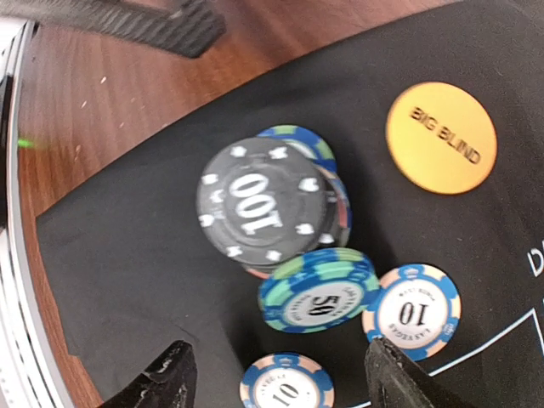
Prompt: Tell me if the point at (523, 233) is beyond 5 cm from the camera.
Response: Yes

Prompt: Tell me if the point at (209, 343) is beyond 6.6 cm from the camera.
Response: Yes

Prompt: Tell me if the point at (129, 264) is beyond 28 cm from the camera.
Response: No

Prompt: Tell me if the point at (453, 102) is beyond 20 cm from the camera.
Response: No

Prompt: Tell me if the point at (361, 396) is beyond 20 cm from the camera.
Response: No

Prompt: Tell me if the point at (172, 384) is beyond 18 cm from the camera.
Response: No

